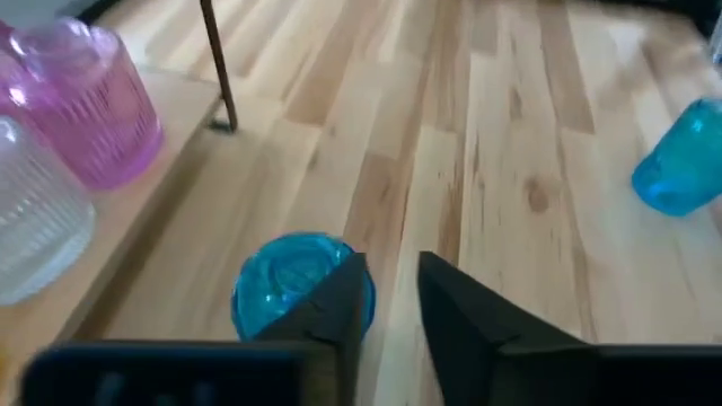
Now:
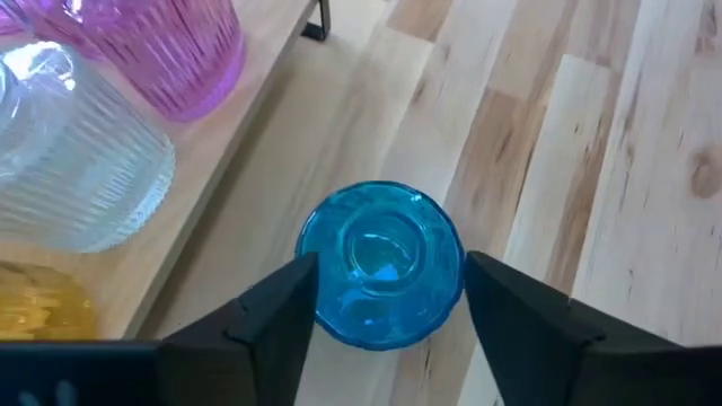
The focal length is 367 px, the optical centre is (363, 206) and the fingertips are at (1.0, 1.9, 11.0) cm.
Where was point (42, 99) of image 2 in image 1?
out of view
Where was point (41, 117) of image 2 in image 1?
out of view
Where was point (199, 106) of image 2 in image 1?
[121, 175]
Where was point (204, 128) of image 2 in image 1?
[125, 194]
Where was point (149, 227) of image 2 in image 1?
[66, 276]
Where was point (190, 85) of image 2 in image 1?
[114, 159]
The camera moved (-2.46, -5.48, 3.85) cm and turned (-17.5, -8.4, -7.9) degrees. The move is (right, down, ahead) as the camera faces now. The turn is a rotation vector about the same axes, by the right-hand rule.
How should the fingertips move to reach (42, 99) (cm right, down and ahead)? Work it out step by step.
Same point in image 1: out of view, so can't triangulate
Depth: about 11.5 cm
Right of the camera = (x - centre x) * depth / focal length = (42 - 363) * 11.5 / 367 = -10.1 cm
Down from the camera = (y - centre y) * depth / focal length = (99 - 206) * 11.5 / 367 = -3.4 cm
From the fingertips = (right, down, depth) - fingertips = (-10.1, -3.4, 11.5) - (1.0, 1.9, 11.0) = (-11.1, -5.3, 0.5) cm
Would the fingertips close on that exact spot? no
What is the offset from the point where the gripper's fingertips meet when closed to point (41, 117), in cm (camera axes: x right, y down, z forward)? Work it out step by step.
Same point in image 1: out of view, so can't triangulate
Depth: about 11.5 cm
Right of the camera = (x - centre x) * depth / focal length = (41 - 363) * 11.5 / 367 = -10.1 cm
Down from the camera = (y - centre y) * depth / focal length = (117 - 206) * 11.5 / 367 = -2.8 cm
From the fingertips = (right, down, depth) - fingertips = (-10.1, -2.8, 11.5) - (1.0, 1.9, 11.0) = (-11.1, -4.7, 0.5) cm
Would the fingertips close on that exact spot? no
